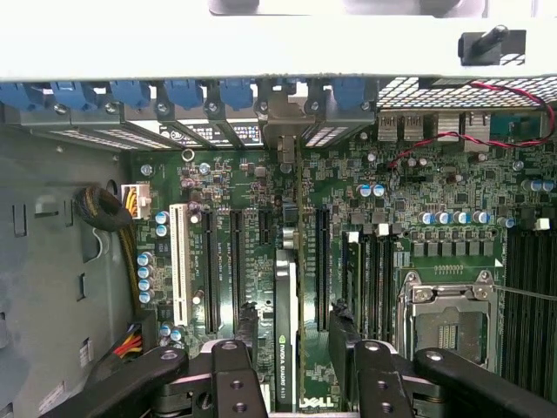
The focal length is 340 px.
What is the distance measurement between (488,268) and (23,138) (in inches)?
11.82

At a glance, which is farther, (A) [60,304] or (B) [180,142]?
(B) [180,142]

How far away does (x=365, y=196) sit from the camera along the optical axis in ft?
0.795

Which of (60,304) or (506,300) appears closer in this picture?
(60,304)

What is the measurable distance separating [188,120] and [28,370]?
13.1 cm

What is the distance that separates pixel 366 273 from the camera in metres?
0.252

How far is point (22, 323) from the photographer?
14.7 centimetres

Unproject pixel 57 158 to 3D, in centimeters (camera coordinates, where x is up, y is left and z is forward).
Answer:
(2.7, 11.2, 17.1)

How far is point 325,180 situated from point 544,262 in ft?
0.578

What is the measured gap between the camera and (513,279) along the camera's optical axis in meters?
0.255

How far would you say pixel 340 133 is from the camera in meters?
0.173

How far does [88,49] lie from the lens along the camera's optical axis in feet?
0.308

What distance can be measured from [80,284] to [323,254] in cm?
15.6

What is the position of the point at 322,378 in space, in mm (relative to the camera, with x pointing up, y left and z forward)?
(-126, -34, 260)

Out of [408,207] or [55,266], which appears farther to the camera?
[408,207]

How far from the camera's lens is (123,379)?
0.089 m

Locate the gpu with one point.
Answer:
(286, 334)

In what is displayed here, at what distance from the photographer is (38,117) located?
136 mm

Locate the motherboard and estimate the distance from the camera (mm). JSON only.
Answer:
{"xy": [434, 188], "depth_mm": 250}
